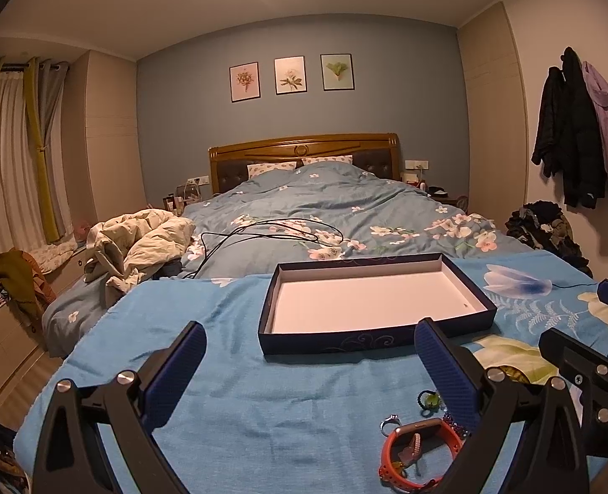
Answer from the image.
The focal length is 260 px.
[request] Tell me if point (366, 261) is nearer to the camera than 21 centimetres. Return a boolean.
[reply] false
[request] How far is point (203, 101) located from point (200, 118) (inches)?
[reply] 7.6
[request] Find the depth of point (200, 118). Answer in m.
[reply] 2.276
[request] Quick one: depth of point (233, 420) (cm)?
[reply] 19.2
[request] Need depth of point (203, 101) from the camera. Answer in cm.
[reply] 220.5
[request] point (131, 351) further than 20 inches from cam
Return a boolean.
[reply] false
